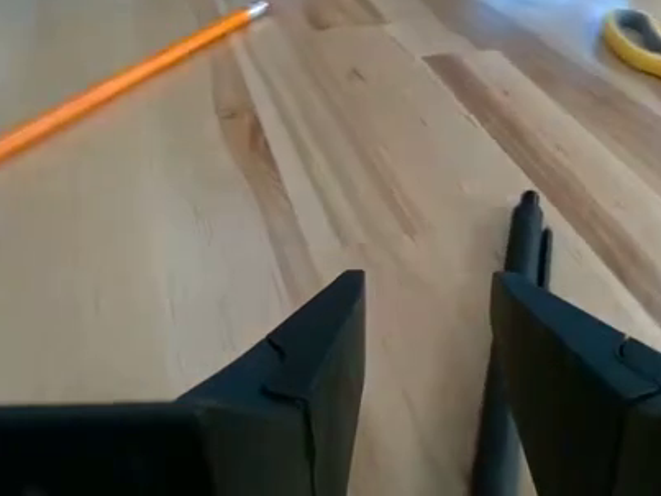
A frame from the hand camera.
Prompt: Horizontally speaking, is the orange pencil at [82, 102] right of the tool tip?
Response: no

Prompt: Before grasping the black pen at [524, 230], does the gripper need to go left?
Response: no

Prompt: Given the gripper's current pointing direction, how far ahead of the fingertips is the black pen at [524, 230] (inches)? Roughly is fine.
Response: Looks like 2 inches.

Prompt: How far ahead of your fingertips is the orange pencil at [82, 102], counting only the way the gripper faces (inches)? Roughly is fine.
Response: 4 inches more.

